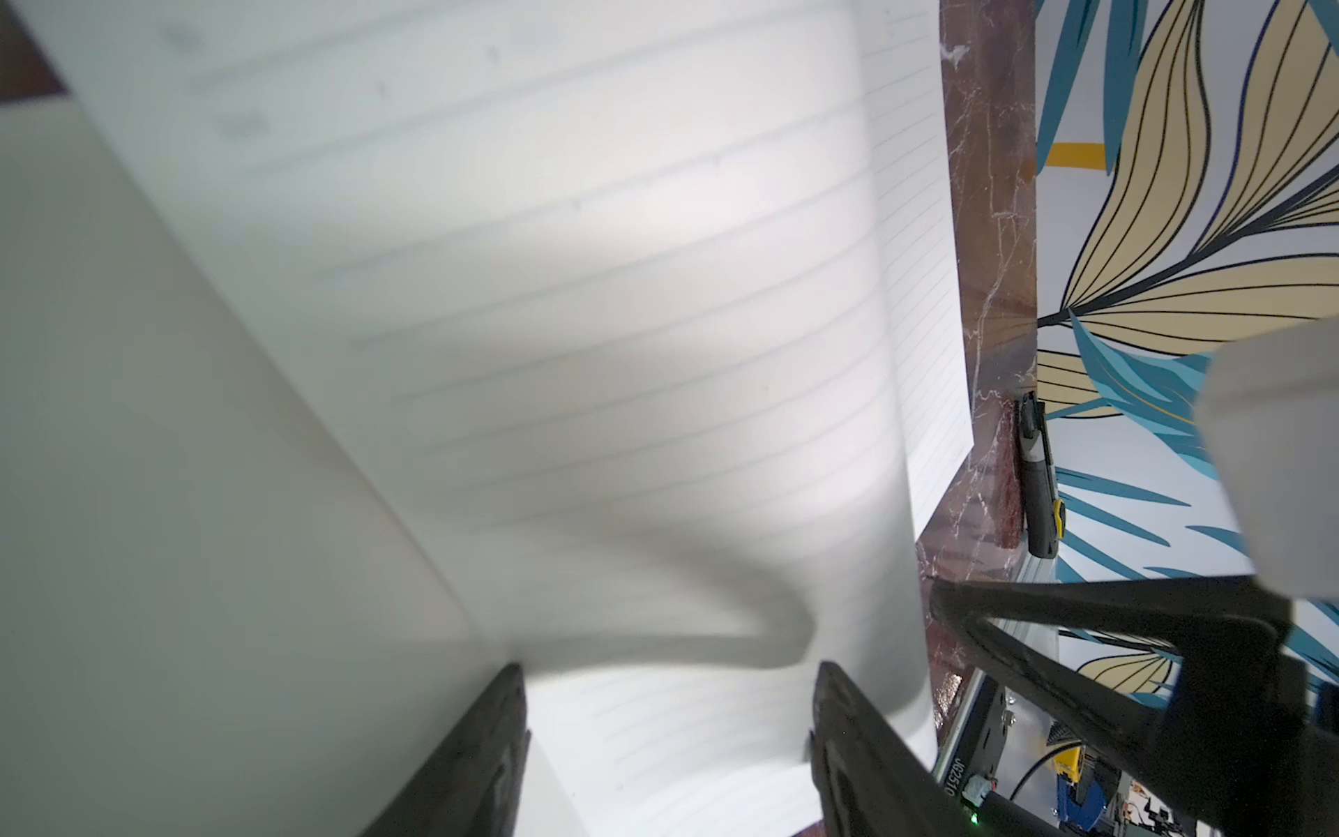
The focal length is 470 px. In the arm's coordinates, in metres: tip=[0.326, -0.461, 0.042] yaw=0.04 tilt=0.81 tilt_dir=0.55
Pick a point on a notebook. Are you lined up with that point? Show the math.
Notebook: pixel (574, 236)
Spot straight below the gripper: (643, 663)
Error right in the picture ≈ -0.029 m
Error up in the picture ≈ 0.074 m
Picture right, in the arm's axes = (cos(yaw), sin(yaw)) = (cos(0.04), sin(0.04)) = (0.999, 0.040)
Picture up, in the arm's axes = (-sin(yaw), cos(yaw)) = (-0.040, 0.999)
Move = error right · picture right + error up · picture up = -0.029 · (0.999, 0.040) + 0.074 · (-0.040, 0.999) = (-0.032, 0.073) m
Target = tip + move = (0.326, -0.461) + (-0.032, 0.073) = (0.294, -0.388) m
Length of the move = √((-0.032)² + 0.073²) = 0.080 m
Lined up (within 0.02 m)? 0.080 ≥ 0.02, so no
